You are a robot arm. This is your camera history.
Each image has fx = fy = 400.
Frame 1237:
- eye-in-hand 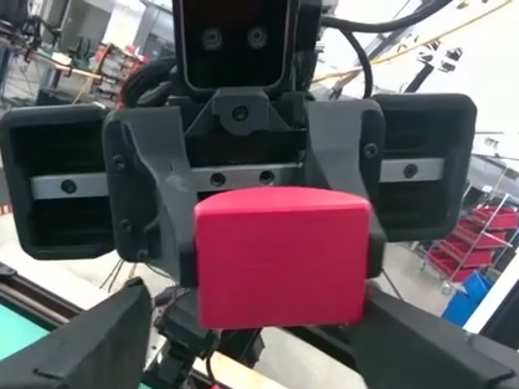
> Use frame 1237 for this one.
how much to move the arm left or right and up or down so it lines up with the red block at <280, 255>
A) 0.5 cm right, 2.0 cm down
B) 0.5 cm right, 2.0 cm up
B) 0.5 cm right, 2.0 cm up
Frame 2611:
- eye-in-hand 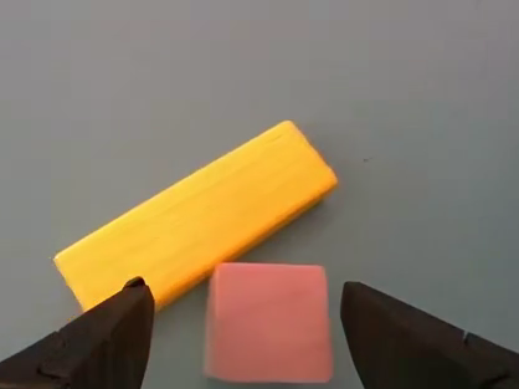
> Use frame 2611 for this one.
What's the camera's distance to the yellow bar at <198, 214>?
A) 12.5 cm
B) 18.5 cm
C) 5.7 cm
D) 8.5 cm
A) 12.5 cm
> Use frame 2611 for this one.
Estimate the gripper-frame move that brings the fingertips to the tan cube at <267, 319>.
0.4 cm right, 0.3 cm down, 0.6 cm back
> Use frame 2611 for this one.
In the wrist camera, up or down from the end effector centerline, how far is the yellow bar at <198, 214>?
1.6 cm up
